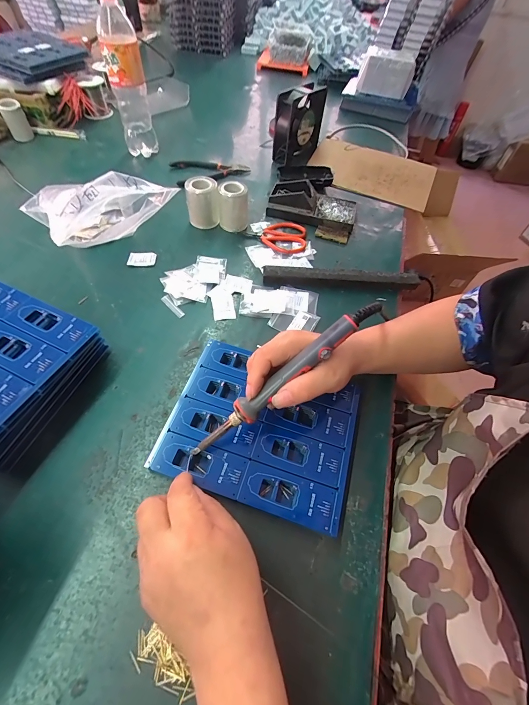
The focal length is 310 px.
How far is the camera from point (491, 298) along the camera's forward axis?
1.073ft

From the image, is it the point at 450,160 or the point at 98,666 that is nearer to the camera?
the point at 98,666

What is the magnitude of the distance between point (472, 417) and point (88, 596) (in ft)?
1.219

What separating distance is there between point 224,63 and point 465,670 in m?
1.452

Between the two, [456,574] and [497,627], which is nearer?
[497,627]

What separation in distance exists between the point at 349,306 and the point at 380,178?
338 mm

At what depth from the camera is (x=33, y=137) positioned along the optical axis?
2.163ft

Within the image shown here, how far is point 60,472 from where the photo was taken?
30.9 centimetres

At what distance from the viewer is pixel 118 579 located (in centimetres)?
26.8

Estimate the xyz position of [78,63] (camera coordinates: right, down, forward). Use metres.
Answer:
(-0.416, -0.645, 0.690)

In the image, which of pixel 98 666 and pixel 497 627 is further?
pixel 98 666

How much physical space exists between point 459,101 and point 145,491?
8.204 ft

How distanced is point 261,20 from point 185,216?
1.199 m

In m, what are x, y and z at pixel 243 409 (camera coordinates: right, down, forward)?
(-0.020, 0.054, 0.291)

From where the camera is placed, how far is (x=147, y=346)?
39.9cm

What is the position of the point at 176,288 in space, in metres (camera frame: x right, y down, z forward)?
(-0.127, -0.091, 0.443)

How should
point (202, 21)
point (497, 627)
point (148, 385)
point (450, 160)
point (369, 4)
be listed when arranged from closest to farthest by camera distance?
point (497, 627)
point (148, 385)
point (202, 21)
point (369, 4)
point (450, 160)

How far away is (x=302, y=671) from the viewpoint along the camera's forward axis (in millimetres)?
249

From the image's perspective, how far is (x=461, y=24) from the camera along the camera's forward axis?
3.713 feet

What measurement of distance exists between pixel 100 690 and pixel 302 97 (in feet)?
2.767

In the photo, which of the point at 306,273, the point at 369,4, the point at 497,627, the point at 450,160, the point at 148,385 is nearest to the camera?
the point at 497,627

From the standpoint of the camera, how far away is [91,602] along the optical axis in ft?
0.846

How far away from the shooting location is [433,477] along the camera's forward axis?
305 mm
